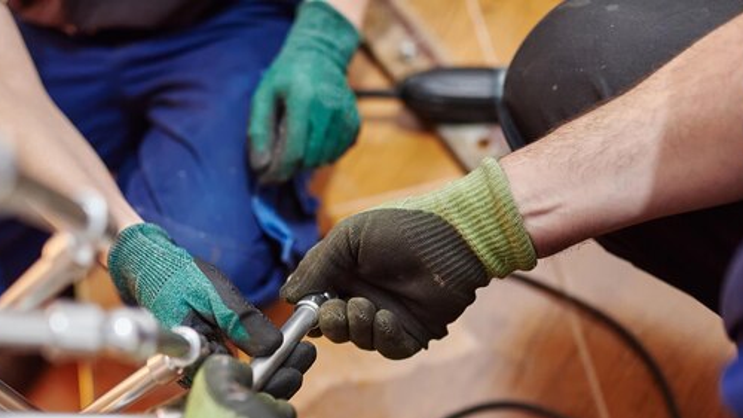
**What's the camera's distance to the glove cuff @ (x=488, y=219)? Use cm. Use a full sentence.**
From the viewpoint of this photo, the glove cuff @ (x=488, y=219) is 109.5cm away.

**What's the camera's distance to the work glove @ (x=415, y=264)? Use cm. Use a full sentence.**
From the viewpoint of this photo, the work glove @ (x=415, y=264) is 108.8cm away.

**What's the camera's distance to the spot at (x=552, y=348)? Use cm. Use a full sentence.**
From the viewpoint of this photo, the spot at (x=552, y=348) is 144.1cm away.

